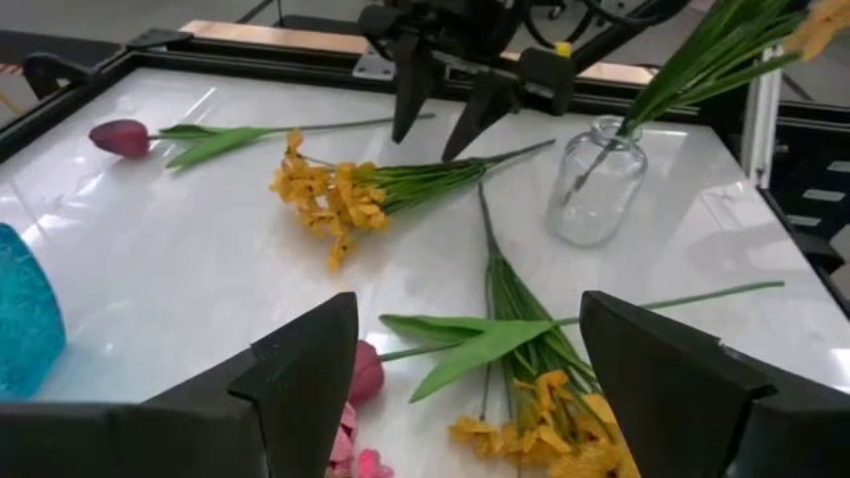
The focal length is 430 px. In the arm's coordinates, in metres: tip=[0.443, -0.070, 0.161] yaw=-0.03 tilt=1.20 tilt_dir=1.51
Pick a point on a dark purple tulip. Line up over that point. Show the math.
Dark purple tulip: pixel (120, 137)
Spot straight below the gripper: below the image
Offset right in the image ≈ -0.290 m
Offset up in the image ≈ 0.291 m
Image right, in the arm's axes = (cos(yaw), sin(yaw)) = (cos(-0.03), sin(-0.03)) = (1.000, -0.030)
Image up, in the arm's axes = (-sin(yaw), cos(yaw)) = (0.030, 1.000)
Move = offset right × image right + offset up × image up = -0.290 × (1.000, -0.030) + 0.291 × (0.030, 1.000) = (-0.281, 0.300) m
New position = tip + move = (0.443, -0.070) + (-0.281, 0.300) = (0.162, 0.230) m
Distance to move = √((-0.281)² + 0.300²) = 0.411 m
Already lined up (within 0.02 m)? 0.411 ≥ 0.02, so no
